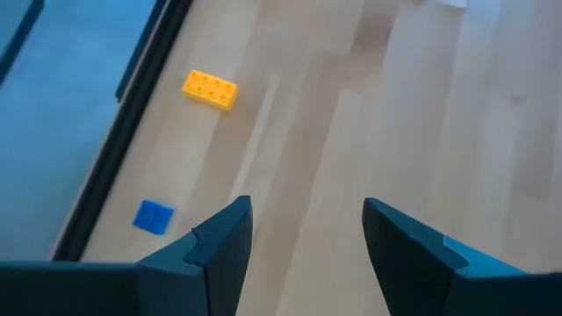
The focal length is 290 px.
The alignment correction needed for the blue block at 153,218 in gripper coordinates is 16 centimeters to the left and 12 centimeters down.
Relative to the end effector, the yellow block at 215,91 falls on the left.
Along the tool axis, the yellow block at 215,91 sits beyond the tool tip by 28 centimeters.
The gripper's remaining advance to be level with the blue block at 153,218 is 19 centimeters.
